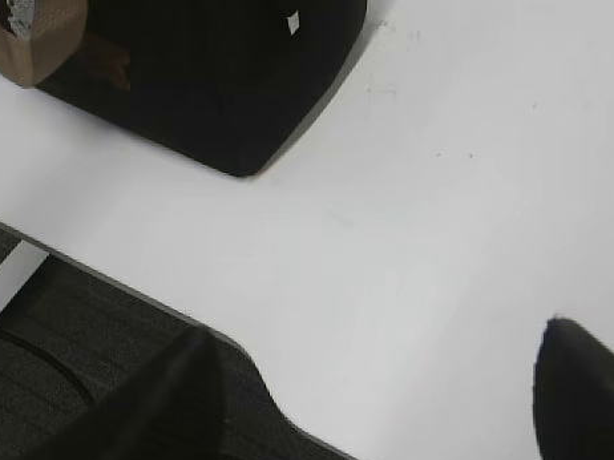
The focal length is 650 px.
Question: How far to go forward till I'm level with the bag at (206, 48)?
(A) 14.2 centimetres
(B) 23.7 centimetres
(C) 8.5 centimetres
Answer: (B)

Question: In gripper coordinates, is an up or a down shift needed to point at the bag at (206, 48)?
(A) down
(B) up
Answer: (B)

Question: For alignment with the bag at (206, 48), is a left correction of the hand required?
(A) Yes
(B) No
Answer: (A)

